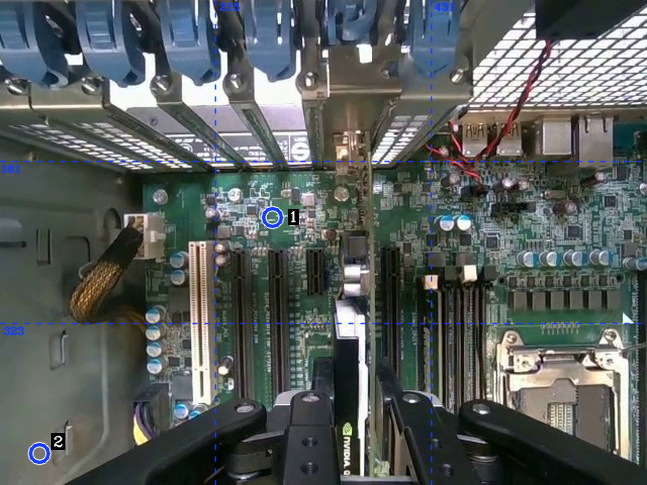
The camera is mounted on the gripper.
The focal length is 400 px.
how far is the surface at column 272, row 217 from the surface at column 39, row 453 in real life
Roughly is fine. 141 mm
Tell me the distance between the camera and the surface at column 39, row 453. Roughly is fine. 149 mm
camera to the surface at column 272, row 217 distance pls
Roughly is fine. 218 mm
